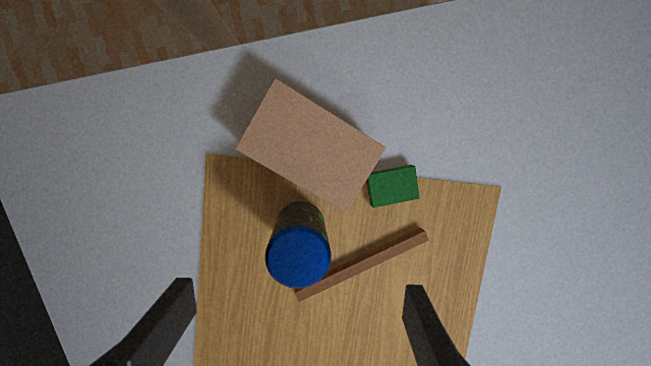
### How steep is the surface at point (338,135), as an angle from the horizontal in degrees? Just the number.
0

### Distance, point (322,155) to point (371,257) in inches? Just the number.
6.6

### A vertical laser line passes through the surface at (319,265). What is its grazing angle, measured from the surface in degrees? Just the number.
88

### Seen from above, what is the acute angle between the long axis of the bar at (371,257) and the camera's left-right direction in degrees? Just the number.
25

